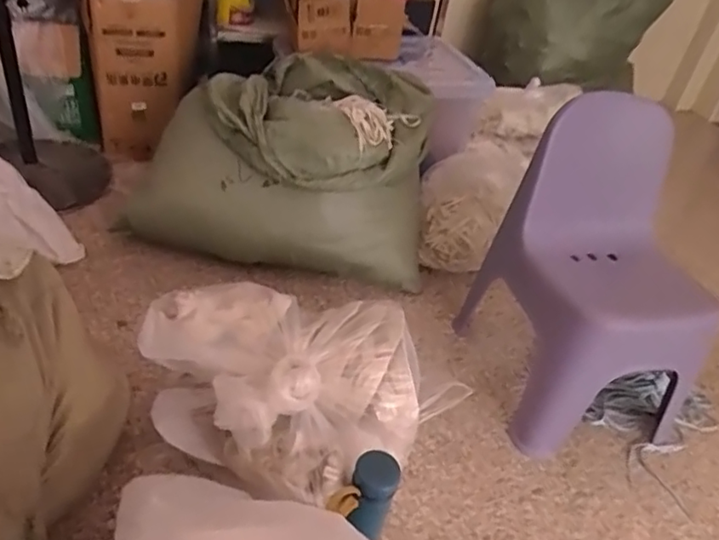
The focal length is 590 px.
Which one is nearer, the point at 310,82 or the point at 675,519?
the point at 675,519

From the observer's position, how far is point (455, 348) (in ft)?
4.27

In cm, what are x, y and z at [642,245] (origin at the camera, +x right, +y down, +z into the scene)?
(55.4, -4.7, 115.8)

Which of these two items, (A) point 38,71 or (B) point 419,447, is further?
(A) point 38,71

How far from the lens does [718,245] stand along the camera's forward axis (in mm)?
1816

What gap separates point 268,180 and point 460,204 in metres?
0.47

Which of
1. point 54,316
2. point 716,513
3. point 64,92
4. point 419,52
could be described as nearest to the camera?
point 54,316

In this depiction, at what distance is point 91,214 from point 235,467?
886 millimetres

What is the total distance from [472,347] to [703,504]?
0.51 m

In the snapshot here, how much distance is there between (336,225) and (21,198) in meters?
0.77

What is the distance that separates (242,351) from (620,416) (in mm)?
808

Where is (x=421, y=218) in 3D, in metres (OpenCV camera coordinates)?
(0.152, -0.127, 1.445)

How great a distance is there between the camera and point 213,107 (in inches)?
47.64

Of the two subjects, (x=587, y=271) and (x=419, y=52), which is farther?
(x=419, y=52)

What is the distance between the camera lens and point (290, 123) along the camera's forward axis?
1227 mm

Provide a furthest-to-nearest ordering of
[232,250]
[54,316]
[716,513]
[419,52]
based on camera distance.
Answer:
[419,52] → [232,250] → [716,513] → [54,316]

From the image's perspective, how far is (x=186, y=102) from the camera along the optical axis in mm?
1368

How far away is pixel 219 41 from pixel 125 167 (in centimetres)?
42.0

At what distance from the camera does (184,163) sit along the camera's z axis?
1.42 m

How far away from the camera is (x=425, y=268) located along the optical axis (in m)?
1.49

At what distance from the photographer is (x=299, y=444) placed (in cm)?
85.8

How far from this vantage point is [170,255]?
4.569ft

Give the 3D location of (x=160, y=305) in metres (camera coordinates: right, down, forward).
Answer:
(-0.321, 0.057, 0.937)
